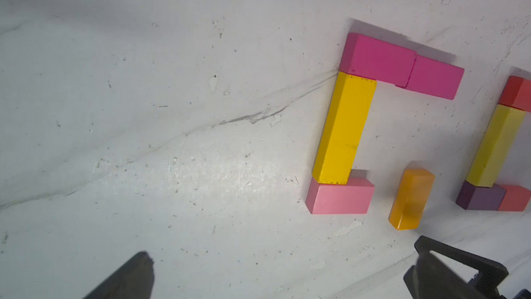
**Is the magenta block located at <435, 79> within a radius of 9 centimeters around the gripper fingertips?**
nope

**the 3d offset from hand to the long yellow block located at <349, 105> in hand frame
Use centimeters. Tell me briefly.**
Approximately 4.9 centimeters right, 0.2 centimeters up and 12.9 centimeters forward.

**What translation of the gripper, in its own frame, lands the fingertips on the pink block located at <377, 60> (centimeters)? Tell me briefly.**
About 7.0 centimeters right, 3.4 centimeters up and 13.8 centimeters forward.

